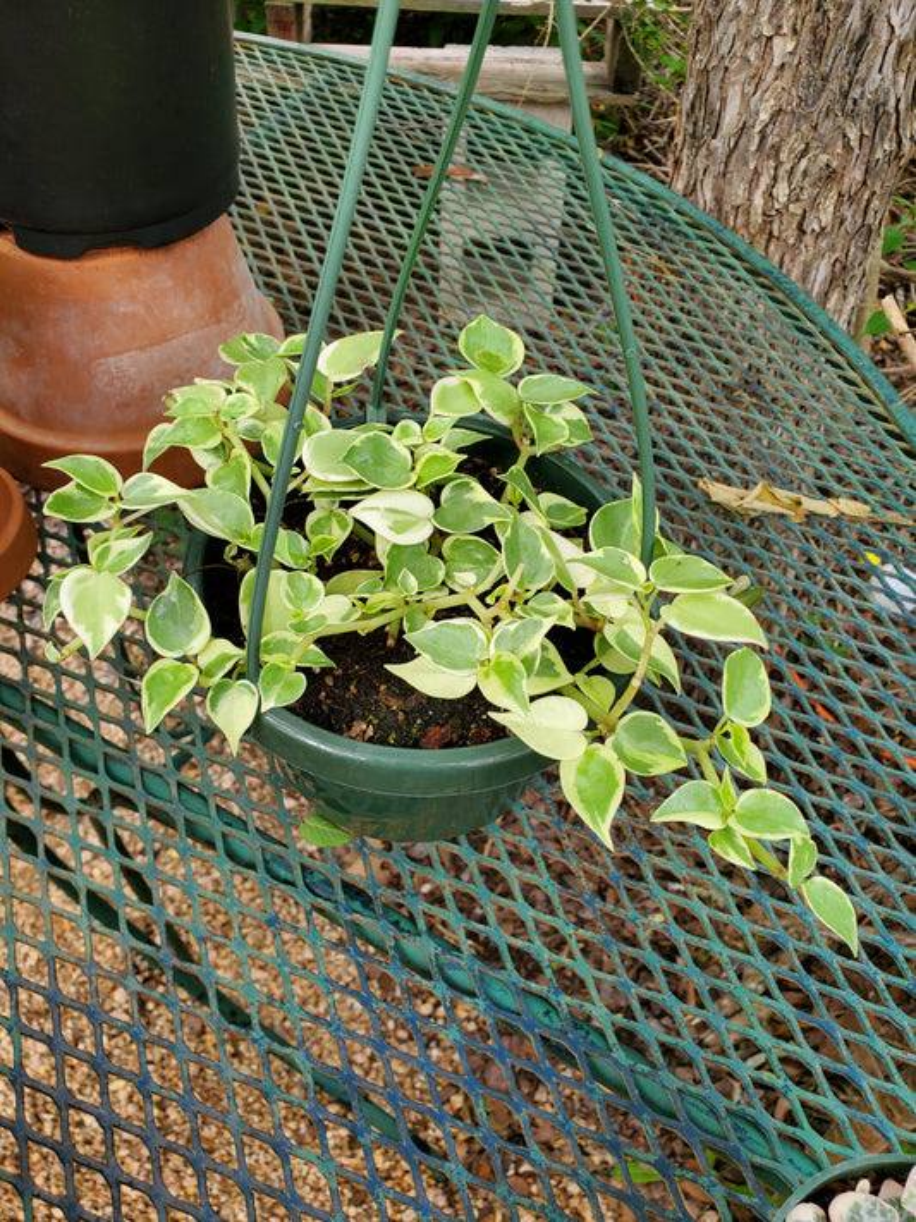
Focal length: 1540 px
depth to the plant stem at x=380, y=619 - 0.679 metres.
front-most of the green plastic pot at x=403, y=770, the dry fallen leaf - The green plastic pot.
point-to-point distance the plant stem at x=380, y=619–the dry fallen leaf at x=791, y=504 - 0.325 metres.
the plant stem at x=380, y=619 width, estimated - 0.005 metres.
